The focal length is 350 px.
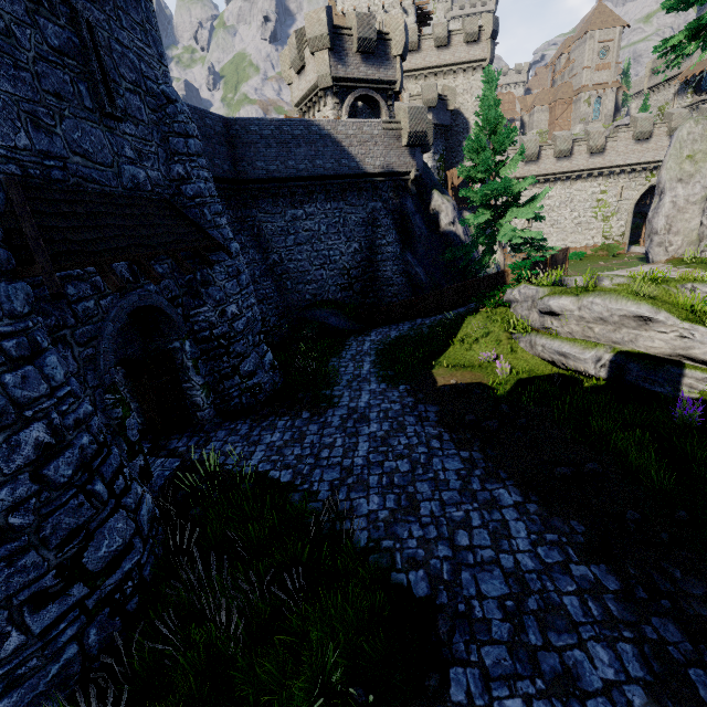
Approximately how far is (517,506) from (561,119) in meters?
88.1

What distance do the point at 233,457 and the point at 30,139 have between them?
7.49 meters

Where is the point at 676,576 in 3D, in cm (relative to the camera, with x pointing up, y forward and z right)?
(-325, 516, 472)

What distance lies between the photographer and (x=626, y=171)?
112 ft

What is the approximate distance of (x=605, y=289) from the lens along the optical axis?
11109 millimetres

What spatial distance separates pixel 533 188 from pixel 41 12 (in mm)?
39013

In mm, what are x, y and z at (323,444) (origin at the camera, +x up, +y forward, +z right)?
(-2407, 9336, -802)

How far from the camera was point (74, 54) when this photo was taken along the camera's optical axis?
22.9ft

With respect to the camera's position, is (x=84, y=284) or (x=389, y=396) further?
(x=389, y=396)

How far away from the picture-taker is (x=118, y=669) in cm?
487

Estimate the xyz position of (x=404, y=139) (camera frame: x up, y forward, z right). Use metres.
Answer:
(12.01, 19.86, 2.89)

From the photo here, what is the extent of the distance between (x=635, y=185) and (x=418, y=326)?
111ft

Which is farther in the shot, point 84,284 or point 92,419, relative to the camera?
point 84,284

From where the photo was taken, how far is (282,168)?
57.7 feet

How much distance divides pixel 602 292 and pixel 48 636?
44.6ft

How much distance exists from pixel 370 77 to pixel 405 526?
26.0 m

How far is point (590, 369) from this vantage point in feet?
33.2

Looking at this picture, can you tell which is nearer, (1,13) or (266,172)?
(1,13)

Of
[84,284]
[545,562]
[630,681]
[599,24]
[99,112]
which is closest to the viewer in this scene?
[630,681]

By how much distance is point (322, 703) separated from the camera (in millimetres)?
4293

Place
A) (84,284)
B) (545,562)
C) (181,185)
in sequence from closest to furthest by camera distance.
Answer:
1. (545,562)
2. (84,284)
3. (181,185)

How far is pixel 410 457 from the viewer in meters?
8.30

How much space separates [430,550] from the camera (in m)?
5.97
